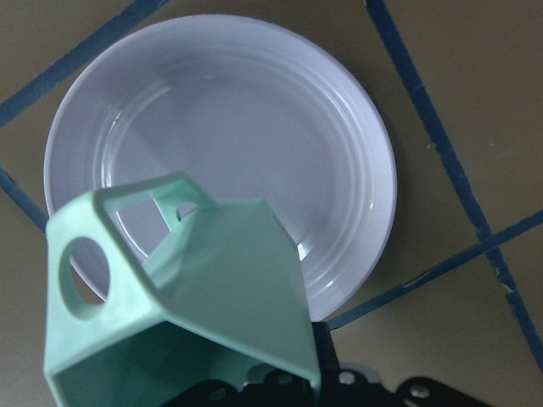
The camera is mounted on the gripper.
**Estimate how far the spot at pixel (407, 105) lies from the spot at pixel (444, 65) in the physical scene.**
2.9 centimeters

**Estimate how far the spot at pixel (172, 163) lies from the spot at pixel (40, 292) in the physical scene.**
13.9 centimeters

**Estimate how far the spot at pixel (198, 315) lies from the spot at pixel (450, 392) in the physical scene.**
7.0 centimeters

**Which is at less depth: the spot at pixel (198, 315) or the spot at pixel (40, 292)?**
the spot at pixel (198, 315)

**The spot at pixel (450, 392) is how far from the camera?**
10.5 centimeters

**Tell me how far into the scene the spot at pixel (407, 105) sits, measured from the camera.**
23.4 centimeters

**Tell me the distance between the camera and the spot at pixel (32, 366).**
30.0 centimeters

